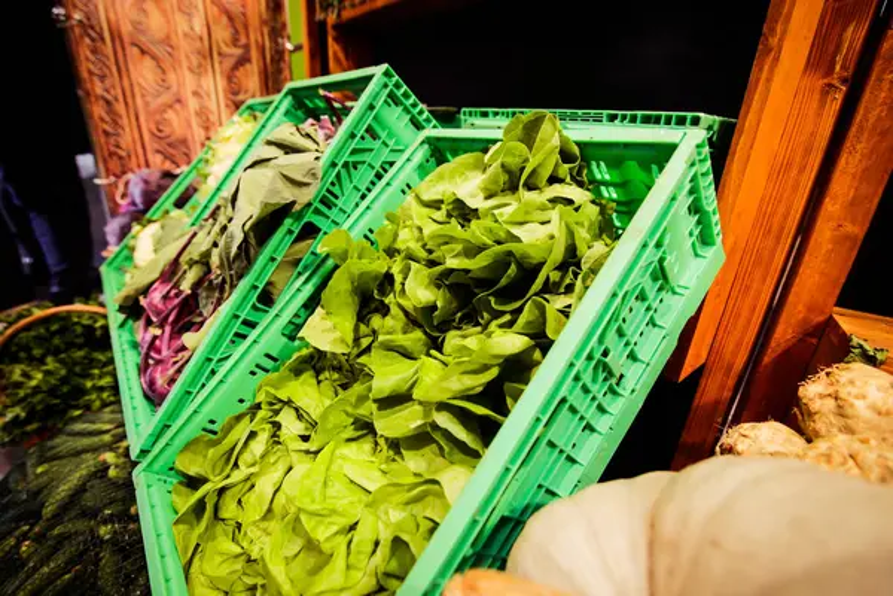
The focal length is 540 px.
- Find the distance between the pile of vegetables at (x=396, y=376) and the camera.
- 408 millimeters
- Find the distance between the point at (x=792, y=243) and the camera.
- 466 millimeters
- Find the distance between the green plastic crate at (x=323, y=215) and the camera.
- 609 millimeters
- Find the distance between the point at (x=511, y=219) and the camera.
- 421 millimeters
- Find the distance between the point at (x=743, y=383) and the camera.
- 529 millimeters
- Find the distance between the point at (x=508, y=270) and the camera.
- 412 millimeters
